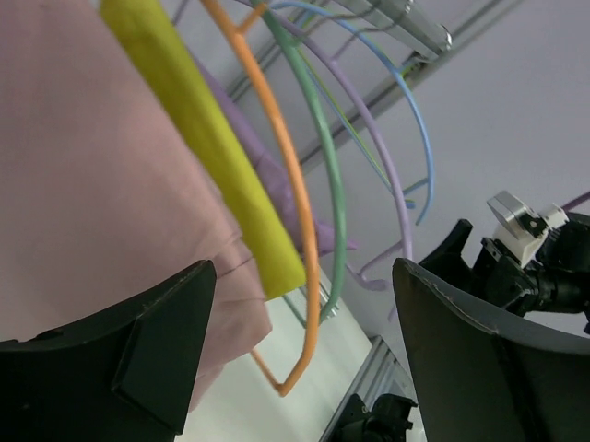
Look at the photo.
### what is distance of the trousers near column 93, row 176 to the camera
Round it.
24 centimeters.

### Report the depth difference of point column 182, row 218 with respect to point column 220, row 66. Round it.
-56 centimeters.

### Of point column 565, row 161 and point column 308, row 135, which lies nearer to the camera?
Point column 565, row 161.

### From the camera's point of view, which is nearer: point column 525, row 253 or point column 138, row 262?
Point column 138, row 262.

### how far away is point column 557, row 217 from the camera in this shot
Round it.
37 centimeters.

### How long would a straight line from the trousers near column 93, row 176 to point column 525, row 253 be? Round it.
41 centimeters.

